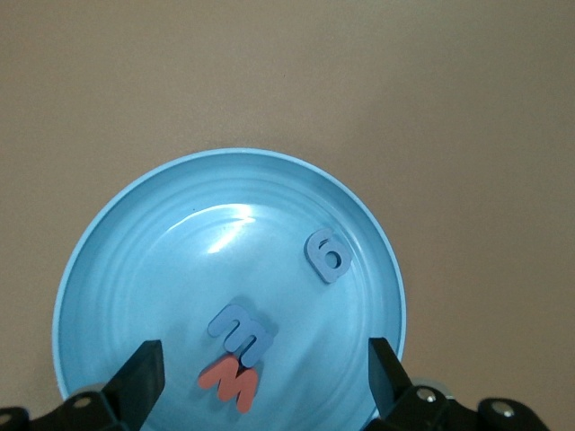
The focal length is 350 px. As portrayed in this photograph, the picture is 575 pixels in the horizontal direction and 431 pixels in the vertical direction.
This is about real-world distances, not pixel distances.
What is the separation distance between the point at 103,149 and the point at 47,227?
5.7 centimetres

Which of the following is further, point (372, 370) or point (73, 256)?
point (73, 256)

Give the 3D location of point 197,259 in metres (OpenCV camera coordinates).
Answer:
(-0.058, 0.026, 0.217)

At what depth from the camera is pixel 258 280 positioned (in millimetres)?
223

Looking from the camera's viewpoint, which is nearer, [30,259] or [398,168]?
[30,259]

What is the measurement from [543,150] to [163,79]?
0.297 m

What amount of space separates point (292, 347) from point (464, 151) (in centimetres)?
19.5

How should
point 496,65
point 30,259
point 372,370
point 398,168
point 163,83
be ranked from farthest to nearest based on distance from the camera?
1. point 496,65
2. point 398,168
3. point 163,83
4. point 30,259
5. point 372,370

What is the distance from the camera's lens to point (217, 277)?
21.8 cm

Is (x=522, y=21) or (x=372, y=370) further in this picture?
(x=522, y=21)

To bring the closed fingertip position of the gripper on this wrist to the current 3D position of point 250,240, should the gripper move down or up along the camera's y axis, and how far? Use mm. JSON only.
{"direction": "up", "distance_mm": 45}

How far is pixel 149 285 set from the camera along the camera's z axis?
21.0 cm

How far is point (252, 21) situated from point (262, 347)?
0.220 meters

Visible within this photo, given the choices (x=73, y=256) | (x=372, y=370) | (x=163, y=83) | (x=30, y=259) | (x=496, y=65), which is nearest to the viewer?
(x=372, y=370)

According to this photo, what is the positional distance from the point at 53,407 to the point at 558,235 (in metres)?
0.372

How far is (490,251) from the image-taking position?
263 millimetres

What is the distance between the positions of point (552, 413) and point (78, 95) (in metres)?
0.401

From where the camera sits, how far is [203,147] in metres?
0.228

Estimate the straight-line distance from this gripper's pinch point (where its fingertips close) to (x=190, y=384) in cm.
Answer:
7.8

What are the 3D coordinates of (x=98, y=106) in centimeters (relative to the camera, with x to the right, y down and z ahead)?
(-12.0, -7.0, 21.7)

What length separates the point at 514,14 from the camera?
288 mm

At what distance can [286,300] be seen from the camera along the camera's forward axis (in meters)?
0.225

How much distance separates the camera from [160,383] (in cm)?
14.5

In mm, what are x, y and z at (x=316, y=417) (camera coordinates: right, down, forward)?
(17, 126, 217)

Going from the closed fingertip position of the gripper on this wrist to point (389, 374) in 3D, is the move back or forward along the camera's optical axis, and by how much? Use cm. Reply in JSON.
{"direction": "back", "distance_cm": 4.7}

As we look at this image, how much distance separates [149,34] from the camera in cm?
22.8

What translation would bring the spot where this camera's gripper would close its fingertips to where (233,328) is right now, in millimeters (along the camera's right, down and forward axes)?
(-24, 10, 52)
